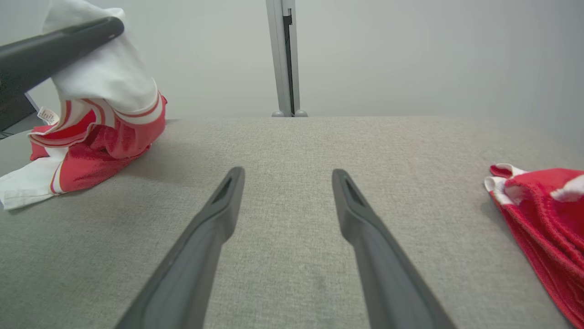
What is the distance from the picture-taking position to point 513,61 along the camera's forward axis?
1.621 feet

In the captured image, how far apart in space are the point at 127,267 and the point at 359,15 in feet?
2.005

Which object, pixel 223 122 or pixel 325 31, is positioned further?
pixel 325 31

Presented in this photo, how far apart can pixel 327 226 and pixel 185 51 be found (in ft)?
2.111

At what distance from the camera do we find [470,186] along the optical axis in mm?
211

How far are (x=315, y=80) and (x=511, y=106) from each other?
20.00 inches

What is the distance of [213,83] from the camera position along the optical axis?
65.4 cm

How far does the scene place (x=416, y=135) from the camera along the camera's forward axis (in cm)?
29.9

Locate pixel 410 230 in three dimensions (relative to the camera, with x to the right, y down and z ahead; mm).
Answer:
(96, 55, 178)

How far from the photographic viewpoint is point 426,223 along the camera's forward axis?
0.597ft

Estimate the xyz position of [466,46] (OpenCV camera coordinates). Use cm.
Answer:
(40.8, -26.7, 50.2)

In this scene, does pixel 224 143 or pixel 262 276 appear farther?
pixel 224 143

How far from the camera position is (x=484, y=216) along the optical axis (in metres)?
0.183

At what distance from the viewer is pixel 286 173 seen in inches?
9.65

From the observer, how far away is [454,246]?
16.4 centimetres

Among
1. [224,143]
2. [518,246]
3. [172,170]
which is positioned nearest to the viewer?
[518,246]

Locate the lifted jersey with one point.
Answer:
[101, 123]

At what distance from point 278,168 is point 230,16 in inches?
19.33
